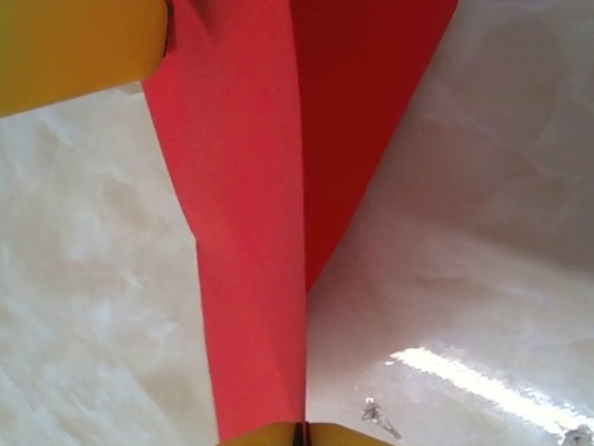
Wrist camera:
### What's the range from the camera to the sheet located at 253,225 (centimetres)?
14.6

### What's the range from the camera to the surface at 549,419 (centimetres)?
13.1

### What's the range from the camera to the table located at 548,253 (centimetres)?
12.4

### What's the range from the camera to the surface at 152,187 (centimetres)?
17.7

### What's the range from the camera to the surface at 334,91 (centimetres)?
12.6

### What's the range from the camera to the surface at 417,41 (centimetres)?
12.0

